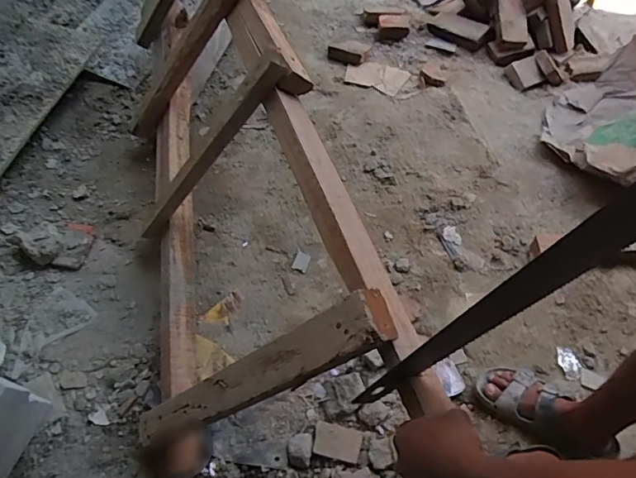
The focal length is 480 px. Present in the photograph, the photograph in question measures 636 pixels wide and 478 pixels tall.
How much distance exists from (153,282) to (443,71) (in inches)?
44.20

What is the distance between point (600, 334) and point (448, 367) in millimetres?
364

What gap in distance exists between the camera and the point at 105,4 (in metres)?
1.501

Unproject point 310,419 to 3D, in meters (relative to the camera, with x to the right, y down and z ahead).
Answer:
(-0.015, 0.351, 0.927)

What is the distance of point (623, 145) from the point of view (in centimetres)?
122.6

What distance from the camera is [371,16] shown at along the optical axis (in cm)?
168.4

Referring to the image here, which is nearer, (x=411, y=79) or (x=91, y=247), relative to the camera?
(x=91, y=247)

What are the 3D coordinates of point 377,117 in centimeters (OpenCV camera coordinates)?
(17.6, -35.8, 140.2)

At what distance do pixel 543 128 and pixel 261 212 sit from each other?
897 mm

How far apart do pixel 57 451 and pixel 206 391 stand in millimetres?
386

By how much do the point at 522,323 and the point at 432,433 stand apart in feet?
2.436

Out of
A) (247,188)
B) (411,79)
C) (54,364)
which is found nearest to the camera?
(54,364)

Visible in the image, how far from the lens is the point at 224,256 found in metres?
1.099

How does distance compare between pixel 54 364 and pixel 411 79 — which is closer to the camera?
pixel 54 364

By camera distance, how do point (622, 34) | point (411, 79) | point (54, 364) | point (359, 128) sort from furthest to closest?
point (622, 34)
point (411, 79)
point (359, 128)
point (54, 364)

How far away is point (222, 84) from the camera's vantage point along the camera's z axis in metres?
1.426

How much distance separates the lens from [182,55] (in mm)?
1011

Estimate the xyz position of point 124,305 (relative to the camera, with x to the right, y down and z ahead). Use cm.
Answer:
(-41.2, 14.1, 101.4)

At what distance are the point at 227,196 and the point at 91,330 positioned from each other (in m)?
0.429

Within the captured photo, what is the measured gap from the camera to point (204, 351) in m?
0.959

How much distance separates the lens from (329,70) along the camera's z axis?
150.4cm

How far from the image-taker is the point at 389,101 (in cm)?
144.6
